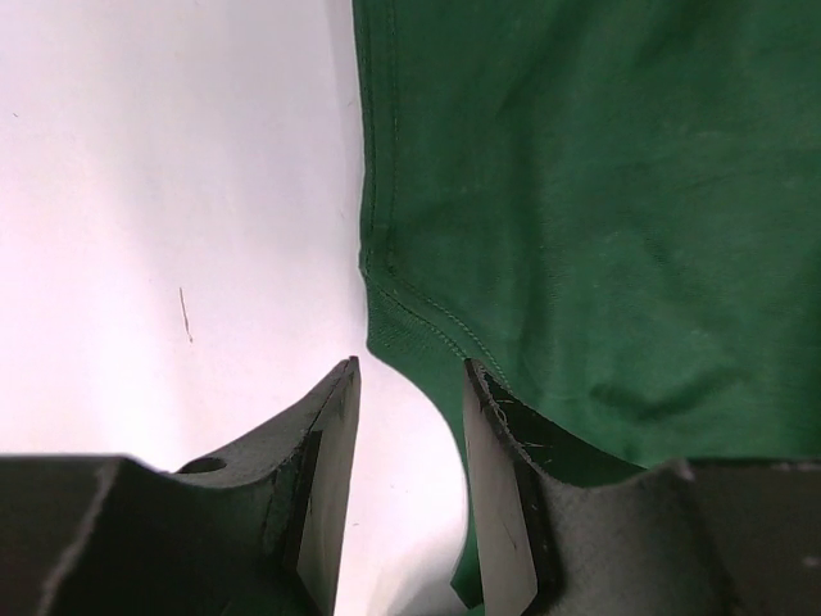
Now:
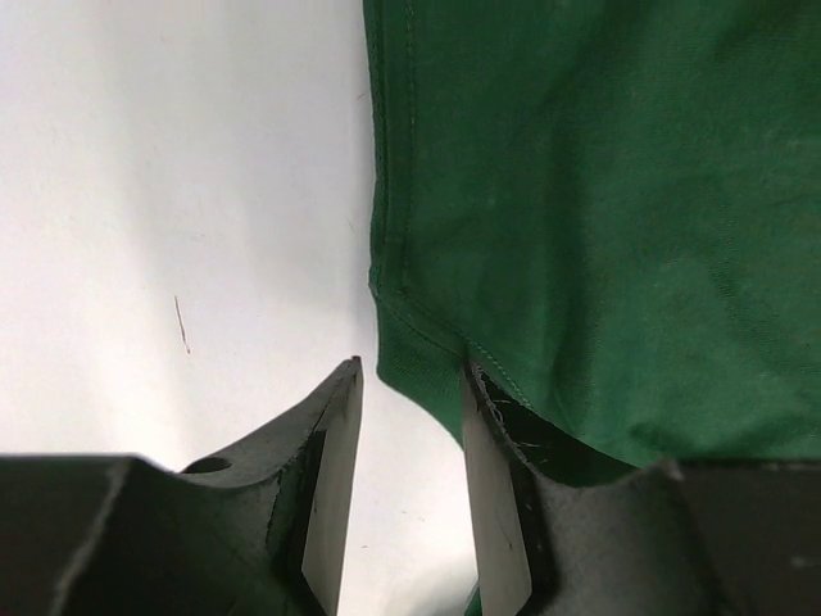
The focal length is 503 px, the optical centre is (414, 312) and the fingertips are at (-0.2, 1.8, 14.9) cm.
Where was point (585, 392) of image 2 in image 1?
[547, 351]
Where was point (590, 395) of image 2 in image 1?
[552, 354]
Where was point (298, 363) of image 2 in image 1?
[294, 344]
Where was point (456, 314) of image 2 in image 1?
[436, 290]
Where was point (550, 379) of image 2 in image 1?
[519, 345]
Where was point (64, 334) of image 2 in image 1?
[71, 330]
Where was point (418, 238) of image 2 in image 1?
[402, 223]
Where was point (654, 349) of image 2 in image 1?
[605, 313]
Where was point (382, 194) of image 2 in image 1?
[371, 185]
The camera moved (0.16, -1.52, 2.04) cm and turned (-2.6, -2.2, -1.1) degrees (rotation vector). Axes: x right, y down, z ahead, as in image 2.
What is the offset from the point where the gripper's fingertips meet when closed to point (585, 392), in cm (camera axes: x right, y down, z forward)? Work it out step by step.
Same point in image 1: (547, 351)
Lens distortion: small
With the camera's turn undone = (547, 351) rotated by (2.6, 2.2, 1.1) degrees = (567, 331)
Parallax in y = 331 - 392 = -61 px
Pixels from centre = 331 - 312 = 19 px
Depth = (focal length × move down - pixels from centre × move ahead) / parallax = (503 × (-1.52) - 19 × 2.04) / (-61) = (-764.56 - 38.76) / (-61) = -803.32 / (-61) = 13.2 cm
Right of the camera = (x - centre x) × depth / focal length = (585 - 414) × 13.2 / 503 = 4.5 cm
Down from the camera = (y - centre y) × depth / focal length = (392 - 312) × 13.2 / 503 = 2.1 cm
From the fingertips = (right, down, depth) - fingertips = (4.5, 2.1, 13.2) - (-0.2, 1.8, 14.9) = (4.7, 0.3, -1.7) cm
Between the fingers? maybe
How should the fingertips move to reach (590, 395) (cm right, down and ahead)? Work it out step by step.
Same point in image 1: (552, 354)
Lens distortion: small
With the camera's turn undone = (552, 354) rotated by (2.6, 2.2, 1.1) degrees = (572, 334)
Parallax in y = 334 - 395 = -61 px
Pixels from centre = 334 - 312 = 22 px
Depth = (focal length × move down - pixels from centre × move ahead) / parallax = (503 × (-1.52) - 22 × 2.04) / (-61) = (-764.56 - 44.88) / (-61) = -809.44 / (-61) = 13.3 cm
Right of the camera = (x - centre x) × depth / focal length = (590 - 414) × 13.3 / 503 = 4.7 cm
Down from the camera = (y - centre y) × depth / focal length = (395 - 312) × 13.3 / 503 = 2.2 cm
From the fingertips = (right, down, depth) - fingertips = (4.7, 2.2, 13.3) - (-0.2, 1.8, 14.9) = (4.9, 0.4, -1.6) cm
Between the fingers? maybe
